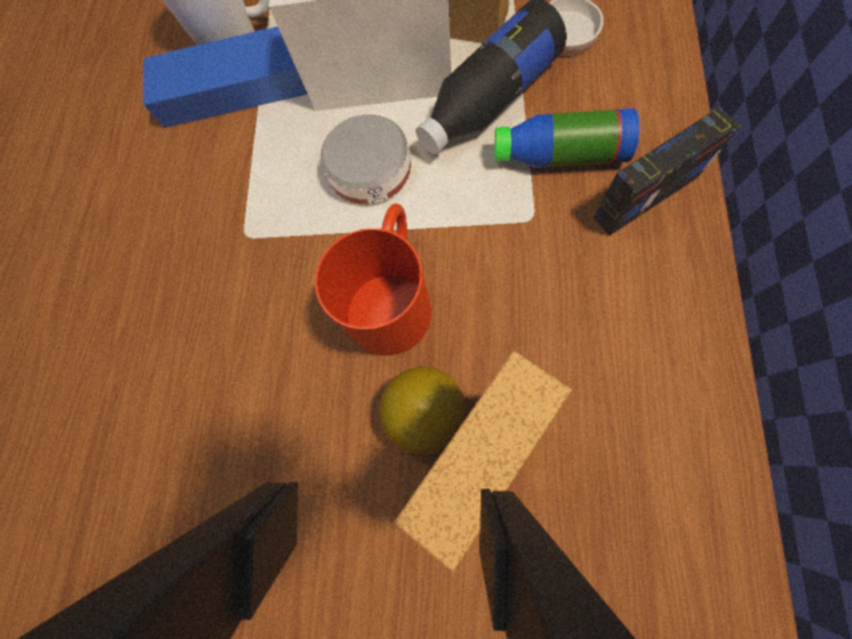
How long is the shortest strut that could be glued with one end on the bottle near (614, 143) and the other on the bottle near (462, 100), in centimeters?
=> 1 cm
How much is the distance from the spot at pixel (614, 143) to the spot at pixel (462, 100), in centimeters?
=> 14 cm
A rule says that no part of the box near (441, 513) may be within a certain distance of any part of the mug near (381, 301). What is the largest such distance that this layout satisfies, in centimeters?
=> 8 cm
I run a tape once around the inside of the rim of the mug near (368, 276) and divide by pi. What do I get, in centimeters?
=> 8 cm
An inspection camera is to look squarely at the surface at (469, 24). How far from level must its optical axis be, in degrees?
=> 0 deg
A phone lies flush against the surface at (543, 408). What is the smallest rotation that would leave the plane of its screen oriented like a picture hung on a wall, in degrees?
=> 90 deg
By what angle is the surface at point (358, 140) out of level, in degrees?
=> 0 deg
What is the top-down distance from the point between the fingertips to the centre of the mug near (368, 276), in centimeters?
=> 15 cm
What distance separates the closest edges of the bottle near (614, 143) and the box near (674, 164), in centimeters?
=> 2 cm
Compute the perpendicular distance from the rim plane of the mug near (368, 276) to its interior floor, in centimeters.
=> 9 cm
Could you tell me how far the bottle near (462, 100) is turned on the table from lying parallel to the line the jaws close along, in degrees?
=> 49 deg
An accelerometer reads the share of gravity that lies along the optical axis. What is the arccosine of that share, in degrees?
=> 18 deg
